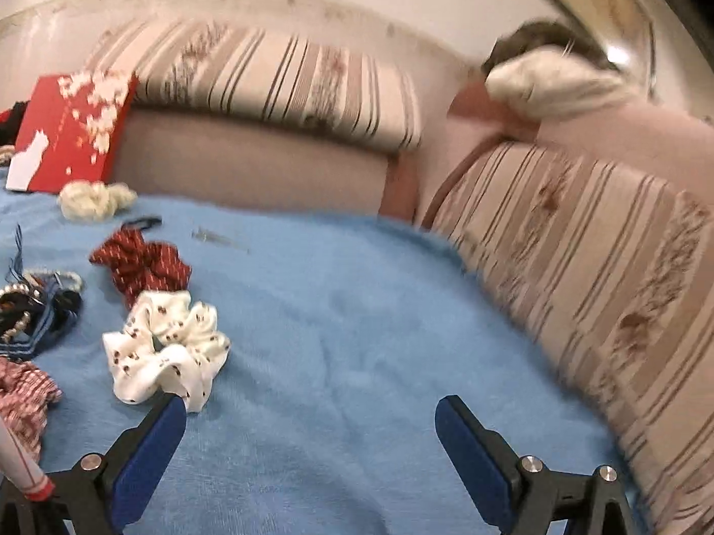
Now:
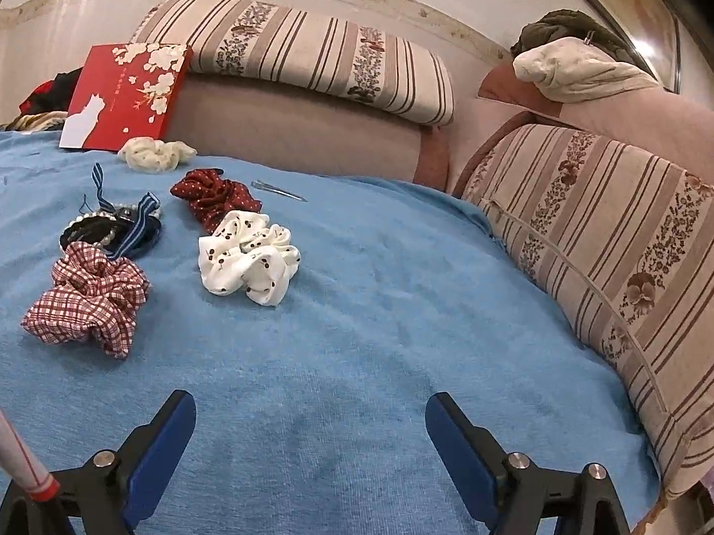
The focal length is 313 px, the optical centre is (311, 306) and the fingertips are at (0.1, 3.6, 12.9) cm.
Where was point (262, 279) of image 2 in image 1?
[177, 385]
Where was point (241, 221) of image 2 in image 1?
[153, 307]
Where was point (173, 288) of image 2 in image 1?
[84, 394]
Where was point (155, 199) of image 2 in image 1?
[62, 281]
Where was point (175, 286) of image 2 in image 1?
[86, 390]
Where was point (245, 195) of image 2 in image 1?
[172, 260]
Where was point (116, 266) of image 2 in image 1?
[17, 377]
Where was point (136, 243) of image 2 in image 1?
[48, 331]
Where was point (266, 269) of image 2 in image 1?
[178, 377]
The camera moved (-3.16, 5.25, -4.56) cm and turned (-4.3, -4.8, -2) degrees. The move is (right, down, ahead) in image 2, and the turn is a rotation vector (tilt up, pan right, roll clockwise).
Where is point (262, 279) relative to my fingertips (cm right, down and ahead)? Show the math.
In image 1: (177, 385)
Lens distortion: too large to triangulate
Depth ≈ 22.2 cm
Right of the camera = (x - centre x) · depth / focal length = (262 - 311) · 22.2 / 313 = -3.5 cm
Down from the camera = (y - centre y) · depth / focal length = (279 - 306) · 22.2 / 313 = -1.9 cm
From the fingertips = (right, down, depth) - fingertips = (-3.5, -1.9, 22.2) - (0.1, 3.6, 12.9) = (-3.6, -5.5, 9.3) cm
Between the fingers? no
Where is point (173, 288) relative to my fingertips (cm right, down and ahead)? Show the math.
In image 1: (84, 394)
Lens distortion: too large to triangulate
Depth ≈ 22.0 cm
Right of the camera ≈ -10.4 cm
Down from the camera ≈ -1.3 cm
From the fingertips = (right, down, depth) - fingertips = (-10.4, -1.3, 22.0) - (0.1, 3.6, 12.9) = (-10.5, -4.9, 9.1) cm
Between the fingers? no
